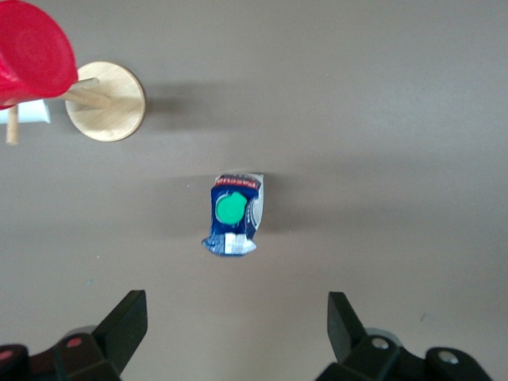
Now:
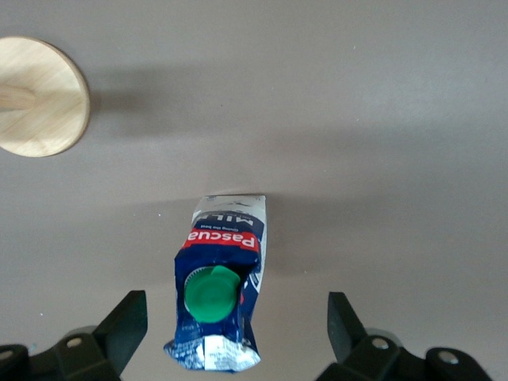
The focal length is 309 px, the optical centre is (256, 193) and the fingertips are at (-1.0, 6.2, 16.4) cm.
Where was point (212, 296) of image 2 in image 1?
[231, 208]
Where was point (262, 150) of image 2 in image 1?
[262, 142]
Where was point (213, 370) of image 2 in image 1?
[229, 255]
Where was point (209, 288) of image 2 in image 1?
[230, 204]
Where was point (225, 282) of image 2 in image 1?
[239, 201]
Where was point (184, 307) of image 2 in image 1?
[215, 216]
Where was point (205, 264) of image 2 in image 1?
[228, 193]
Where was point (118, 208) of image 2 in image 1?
[159, 180]
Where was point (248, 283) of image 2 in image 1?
[251, 211]
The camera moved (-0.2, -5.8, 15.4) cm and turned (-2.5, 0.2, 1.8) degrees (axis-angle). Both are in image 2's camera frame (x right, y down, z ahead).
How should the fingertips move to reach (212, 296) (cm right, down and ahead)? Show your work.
In image 1: (231, 208)
Lens distortion: small
Without the rotation = (231, 208) rotated by (2.5, -0.2, -1.8) degrees = (230, 195)
Shift in y = 195 - 296 = -101 px
Pixels from centre = 195 - 193 = 2 px
Depth = (focal length * move down - pixels from centre * move ahead) / shift = (309 * (-5.8) - 2 * 15.4) / (-101) = (-1792.2 - 30.8) / (-101) = -1823 / (-101) = 18.0 cm
Right of the camera = (x - centre x) * depth / focal length = (212 - 256) * 18.0 / 309 = -2.6 cm
Down from the camera = (y - centre y) * depth / focal length = (296 - 193) * 18.0 / 309 = 6.0 cm
From the fingertips = (right, down, depth) - fingertips = (-2.6, 6.0, 18.0) - (-1.0, 6.2, 16.4) = (-1.6, -0.2, 1.6) cm
Between the fingers? no
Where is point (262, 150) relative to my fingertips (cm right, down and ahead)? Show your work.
In image 1: (262, 142)
Lens distortion: small
Without the rotation = (262, 142) rotated by (2.5, -0.2, -1.8) degrees = (259, 128)
Shift in y = 128 - 150 = -22 px
Pixels from centre = 128 - 193 = -65 px
Depth = (focal length * move down - pixels from centre * move ahead) / shift = (309 * (-5.8) - (-65) * 15.4) / (-22) = (-1792.2 - (-1001)) / (-22) = -791.2 / (-22) = 36.0 cm
Right of the camera = (x - centre x) * depth / focal length = (262 - 256) * 36.0 / 309 = 0.7 cm
Down from the camera = (y - centre y) * depth / focal length = (150 - 193) * 36.0 / 309 = -5.0 cm
From the fingertips = (right, down, depth) - fingertips = (0.7, -5.0, 36.0) - (-1.0, 6.2, 16.4) = (1.7, -11.2, 19.6) cm
Between the fingers? no
